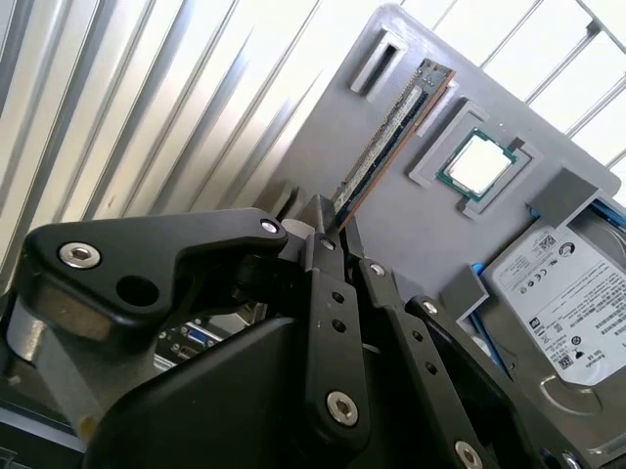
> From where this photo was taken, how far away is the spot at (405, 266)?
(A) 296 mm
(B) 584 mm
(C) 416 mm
(A)
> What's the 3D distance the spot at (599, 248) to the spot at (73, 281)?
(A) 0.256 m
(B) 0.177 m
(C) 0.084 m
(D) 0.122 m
(A)
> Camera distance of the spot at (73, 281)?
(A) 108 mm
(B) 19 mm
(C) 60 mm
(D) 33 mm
(C)
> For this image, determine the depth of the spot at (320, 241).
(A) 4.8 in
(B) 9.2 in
(A)
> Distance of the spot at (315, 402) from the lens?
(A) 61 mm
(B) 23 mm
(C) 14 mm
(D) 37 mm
(A)
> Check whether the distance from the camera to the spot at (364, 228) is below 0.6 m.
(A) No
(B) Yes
(B)
